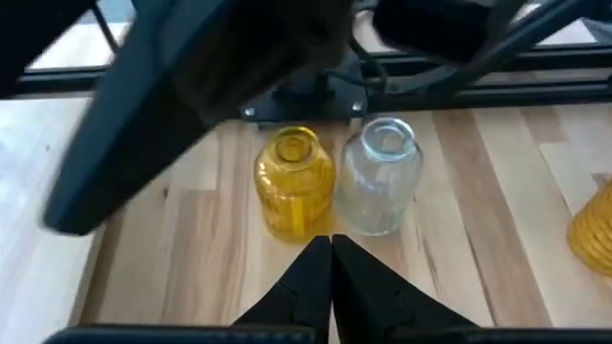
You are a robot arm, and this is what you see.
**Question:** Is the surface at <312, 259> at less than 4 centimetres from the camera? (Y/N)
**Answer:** N

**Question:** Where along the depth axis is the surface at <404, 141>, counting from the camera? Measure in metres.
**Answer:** 0.250

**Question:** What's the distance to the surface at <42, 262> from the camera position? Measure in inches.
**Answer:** 9.8

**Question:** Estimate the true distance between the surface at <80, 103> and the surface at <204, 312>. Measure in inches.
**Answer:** 8.6

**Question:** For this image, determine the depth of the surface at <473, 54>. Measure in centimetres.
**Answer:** 9.2

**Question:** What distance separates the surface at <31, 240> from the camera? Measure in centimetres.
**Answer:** 25.7

